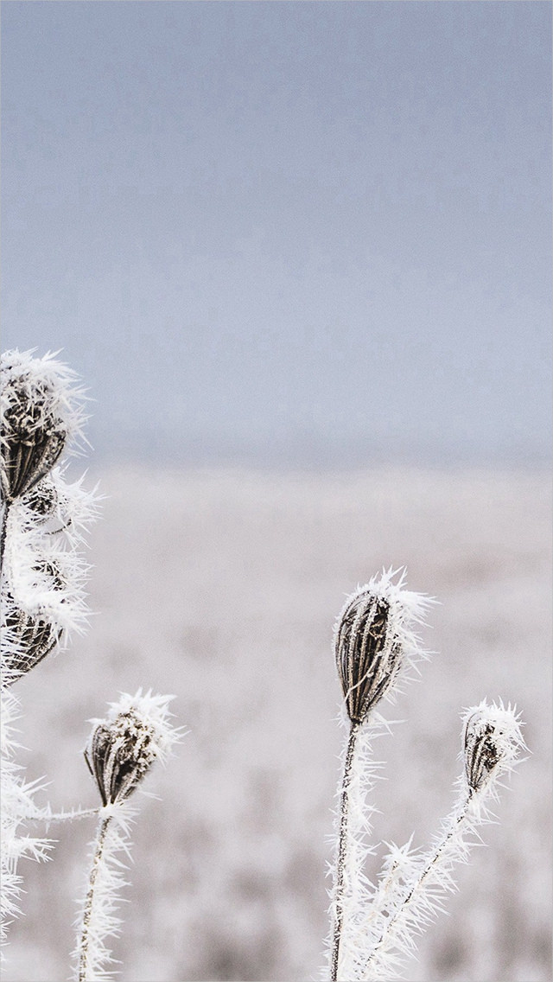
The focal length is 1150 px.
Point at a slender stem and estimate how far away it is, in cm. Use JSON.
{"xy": [423, 875], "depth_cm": 38.1}
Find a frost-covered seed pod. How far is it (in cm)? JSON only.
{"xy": [378, 640], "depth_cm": 34.6}
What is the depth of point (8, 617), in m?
0.341
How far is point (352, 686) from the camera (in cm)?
34.7
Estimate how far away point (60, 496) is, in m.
0.364
